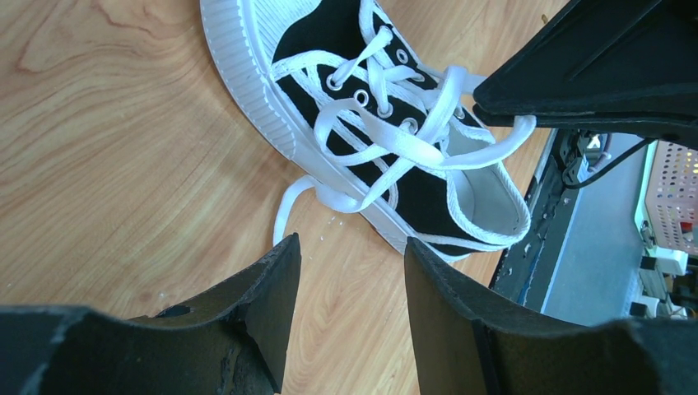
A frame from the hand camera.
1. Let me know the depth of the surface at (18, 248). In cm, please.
14.4 centimeters.
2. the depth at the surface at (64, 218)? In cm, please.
15.2 centimeters.
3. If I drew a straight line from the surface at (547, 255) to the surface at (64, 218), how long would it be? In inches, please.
19.1 inches.
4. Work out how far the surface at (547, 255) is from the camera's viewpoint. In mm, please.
454 millimeters.
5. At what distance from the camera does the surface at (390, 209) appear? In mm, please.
222 millimeters.
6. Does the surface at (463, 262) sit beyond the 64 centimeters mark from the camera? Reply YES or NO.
NO.
